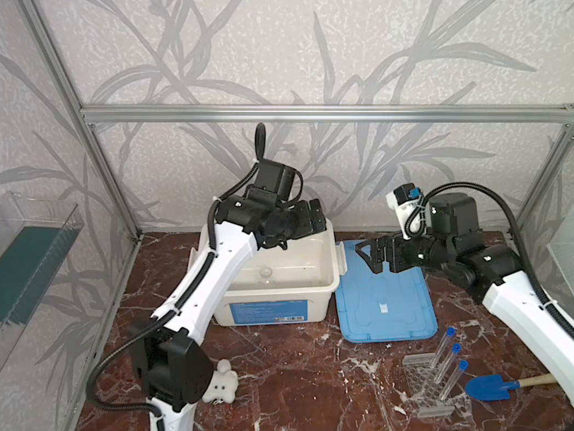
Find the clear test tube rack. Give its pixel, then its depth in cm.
(422, 390), 91.2 cm
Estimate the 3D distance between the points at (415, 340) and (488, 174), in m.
0.526
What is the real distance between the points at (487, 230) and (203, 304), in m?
1.023
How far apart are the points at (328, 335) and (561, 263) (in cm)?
55.5
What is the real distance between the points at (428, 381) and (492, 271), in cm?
45.1
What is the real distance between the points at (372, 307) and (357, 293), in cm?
5.8
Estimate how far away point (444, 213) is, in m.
0.602
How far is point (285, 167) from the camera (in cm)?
67.0
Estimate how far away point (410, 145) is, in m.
1.065
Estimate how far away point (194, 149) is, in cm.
106.1
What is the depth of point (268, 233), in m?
0.636
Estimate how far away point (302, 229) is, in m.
0.769
